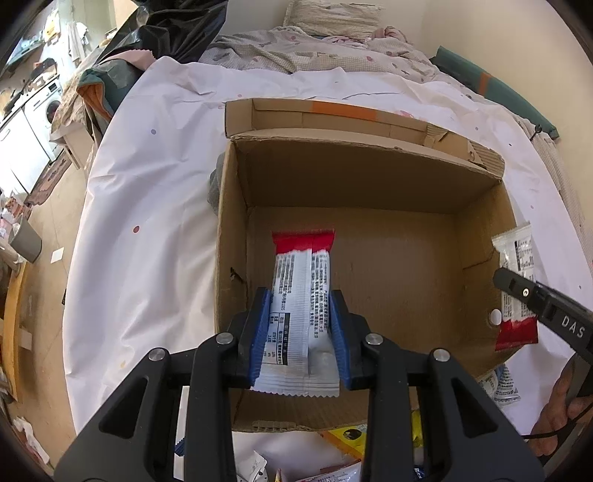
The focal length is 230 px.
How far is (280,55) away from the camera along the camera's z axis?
60.0 centimetres

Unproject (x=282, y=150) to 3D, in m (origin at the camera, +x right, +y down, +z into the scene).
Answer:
(-0.010, -0.062, 0.153)

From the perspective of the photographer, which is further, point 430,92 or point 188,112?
point 430,92

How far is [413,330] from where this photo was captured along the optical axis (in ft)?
0.676

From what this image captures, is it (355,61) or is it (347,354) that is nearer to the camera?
(347,354)

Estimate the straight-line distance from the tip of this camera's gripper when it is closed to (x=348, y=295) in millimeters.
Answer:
101

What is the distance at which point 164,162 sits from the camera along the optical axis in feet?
0.959

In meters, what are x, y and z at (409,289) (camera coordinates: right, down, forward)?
(0.122, 0.056, 0.222)

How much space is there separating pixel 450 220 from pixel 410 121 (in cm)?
17.2

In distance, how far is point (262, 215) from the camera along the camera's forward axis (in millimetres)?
233

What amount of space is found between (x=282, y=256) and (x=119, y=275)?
22.5cm

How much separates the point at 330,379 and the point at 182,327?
6.84 inches

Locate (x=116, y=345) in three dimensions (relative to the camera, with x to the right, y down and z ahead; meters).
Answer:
(-0.204, 0.121, 0.175)

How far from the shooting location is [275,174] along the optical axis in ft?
0.595

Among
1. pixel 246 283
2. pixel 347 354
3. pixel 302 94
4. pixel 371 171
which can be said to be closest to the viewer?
pixel 347 354

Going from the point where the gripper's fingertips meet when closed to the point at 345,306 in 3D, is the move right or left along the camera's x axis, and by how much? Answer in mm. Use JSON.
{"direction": "right", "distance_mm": 22}

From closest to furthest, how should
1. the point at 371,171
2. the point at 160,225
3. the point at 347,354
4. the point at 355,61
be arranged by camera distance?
1. the point at 347,354
2. the point at 371,171
3. the point at 160,225
4. the point at 355,61

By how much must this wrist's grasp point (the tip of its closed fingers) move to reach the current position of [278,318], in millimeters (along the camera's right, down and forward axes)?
(-9, 5, -23)

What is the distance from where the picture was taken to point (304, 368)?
0.095m

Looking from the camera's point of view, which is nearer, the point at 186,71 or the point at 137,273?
the point at 137,273

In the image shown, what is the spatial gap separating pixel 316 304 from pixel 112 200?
290 millimetres

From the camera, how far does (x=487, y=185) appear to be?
186mm

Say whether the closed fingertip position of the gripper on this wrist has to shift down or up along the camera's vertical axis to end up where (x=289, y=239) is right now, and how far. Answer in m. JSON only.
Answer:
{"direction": "up", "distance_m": 0.034}

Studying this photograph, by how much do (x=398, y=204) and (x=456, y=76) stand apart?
1.246m

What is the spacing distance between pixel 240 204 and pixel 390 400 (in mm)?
174

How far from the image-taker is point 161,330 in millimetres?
193

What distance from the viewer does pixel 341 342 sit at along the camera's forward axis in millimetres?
79
